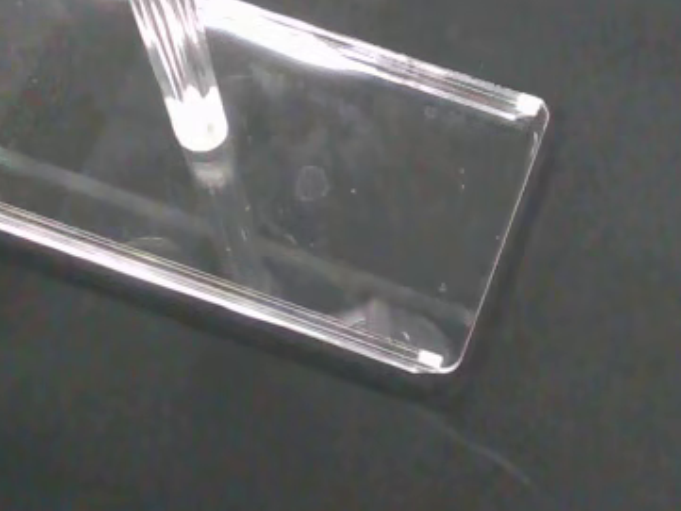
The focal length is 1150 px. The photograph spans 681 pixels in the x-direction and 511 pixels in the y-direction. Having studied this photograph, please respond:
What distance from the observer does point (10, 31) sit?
0.380 meters

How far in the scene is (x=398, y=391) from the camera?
0.327m

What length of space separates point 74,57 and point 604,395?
0.196 metres

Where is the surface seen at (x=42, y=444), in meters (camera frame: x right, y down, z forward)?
(-0.081, 0.051, 0.326)

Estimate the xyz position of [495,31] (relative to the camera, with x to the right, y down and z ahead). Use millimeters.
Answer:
(51, -74, 376)

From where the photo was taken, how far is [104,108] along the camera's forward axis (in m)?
0.366

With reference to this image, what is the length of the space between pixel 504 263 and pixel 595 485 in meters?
0.070

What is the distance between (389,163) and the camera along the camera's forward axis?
355 millimetres

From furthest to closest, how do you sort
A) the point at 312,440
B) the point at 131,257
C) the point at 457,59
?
1. the point at 457,59
2. the point at 131,257
3. the point at 312,440

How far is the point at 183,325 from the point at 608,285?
12.5 cm

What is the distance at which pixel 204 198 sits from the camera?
0.352 metres

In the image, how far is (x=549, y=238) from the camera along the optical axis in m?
0.345

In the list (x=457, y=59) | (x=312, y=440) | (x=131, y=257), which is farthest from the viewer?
(x=457, y=59)

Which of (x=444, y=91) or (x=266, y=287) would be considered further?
(x=444, y=91)

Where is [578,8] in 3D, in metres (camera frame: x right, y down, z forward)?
(0.079, -0.083, 0.378)

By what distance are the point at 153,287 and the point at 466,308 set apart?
92mm

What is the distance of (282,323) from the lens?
33.6 cm

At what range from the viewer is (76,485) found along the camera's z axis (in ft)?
1.052

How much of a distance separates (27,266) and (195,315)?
2.03 inches

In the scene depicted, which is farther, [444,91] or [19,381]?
[444,91]

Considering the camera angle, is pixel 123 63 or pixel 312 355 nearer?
pixel 312 355

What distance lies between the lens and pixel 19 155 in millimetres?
361

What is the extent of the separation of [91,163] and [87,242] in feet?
0.087
